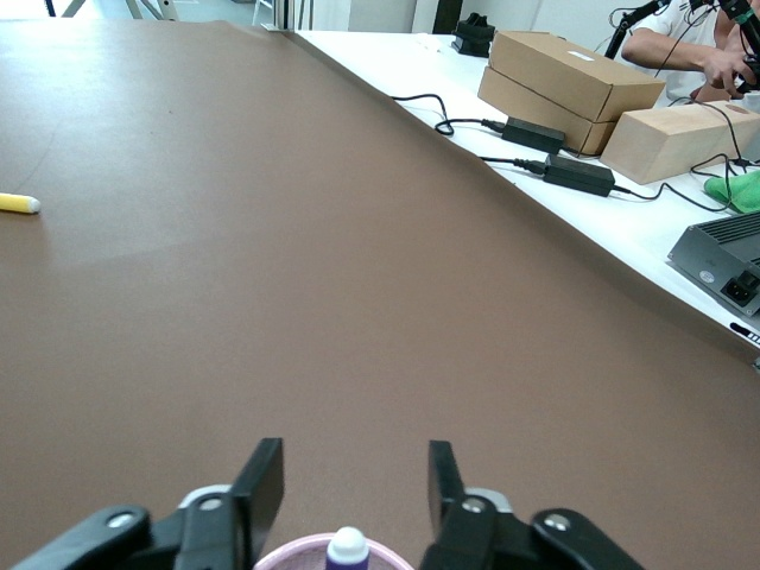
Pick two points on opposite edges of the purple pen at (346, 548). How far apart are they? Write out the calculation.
Physical size ≈ 1.5 cm
Endpoints: (327, 548), (368, 548)
Size in pixels = 368 - 327 = 41 px
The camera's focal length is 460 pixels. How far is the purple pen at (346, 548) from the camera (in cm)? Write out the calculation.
Distance from the camera = focal length × physical size / size in pixels = 460 × 1.5 / 41 = 16.8 cm
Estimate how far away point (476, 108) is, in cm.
90.9
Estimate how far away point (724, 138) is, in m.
0.838
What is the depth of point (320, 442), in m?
0.326
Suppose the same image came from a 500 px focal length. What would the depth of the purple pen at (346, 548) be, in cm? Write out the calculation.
Distance from the camera = focal length × physical size / size in pixels = 500 × 1.5 / 41 = 18.3 cm
